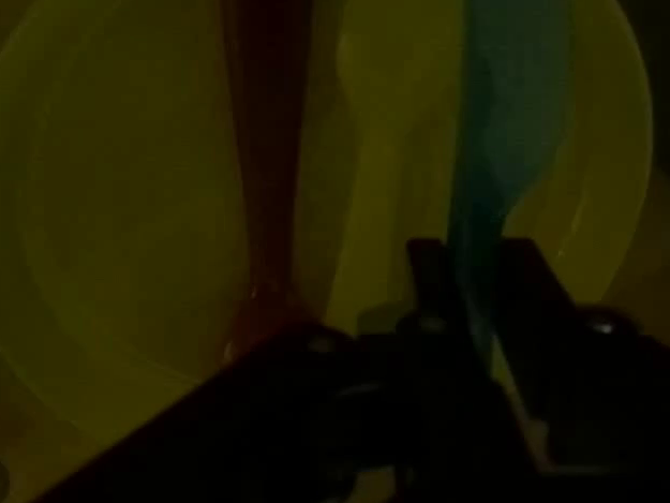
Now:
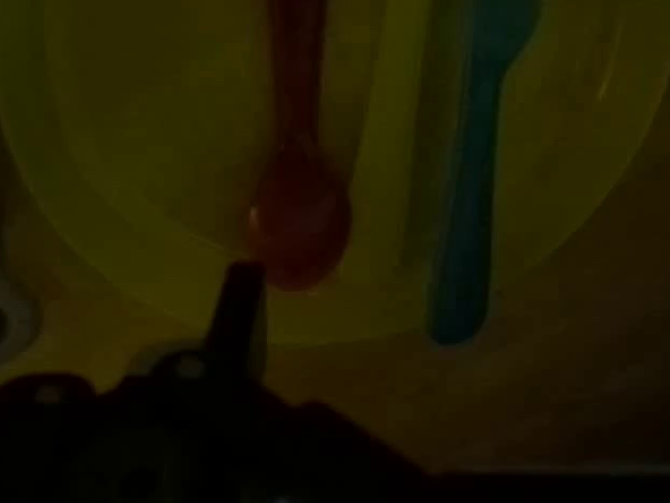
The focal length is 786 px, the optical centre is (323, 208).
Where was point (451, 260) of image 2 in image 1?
hidden
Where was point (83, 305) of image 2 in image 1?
[55, 441]
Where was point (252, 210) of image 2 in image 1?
[226, 347]
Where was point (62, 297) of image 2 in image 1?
[34, 435]
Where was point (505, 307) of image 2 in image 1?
hidden
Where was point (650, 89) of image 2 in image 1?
[622, 224]
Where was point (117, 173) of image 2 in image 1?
[88, 318]
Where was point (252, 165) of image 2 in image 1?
[225, 304]
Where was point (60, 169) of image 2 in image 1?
[29, 322]
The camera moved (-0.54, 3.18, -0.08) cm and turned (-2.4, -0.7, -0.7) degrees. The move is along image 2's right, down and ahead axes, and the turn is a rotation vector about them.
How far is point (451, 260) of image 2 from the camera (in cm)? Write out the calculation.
Same point in image 1: hidden, so can't triangulate
Estimated depth: about 25.5 cm
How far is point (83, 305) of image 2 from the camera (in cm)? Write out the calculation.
Same point in image 1: (55, 441)
Lens distortion: small
Corrected for the turn = (55, 441) rotated by (2.4, 0.7, 0.7) degrees = (66, 402)
Parallax in y = 402 - 305 = 97 px
Pixels from centre = 402 - 208 = 194 px
Depth = (focal length * move down - pixels from centre * move ahead) / parallax = (786 * 3.18 - 194 * (-0.08)) / 97 = (2499.48 - (-15.52)) / 97 = 2515 / 97 = 25.9 cm
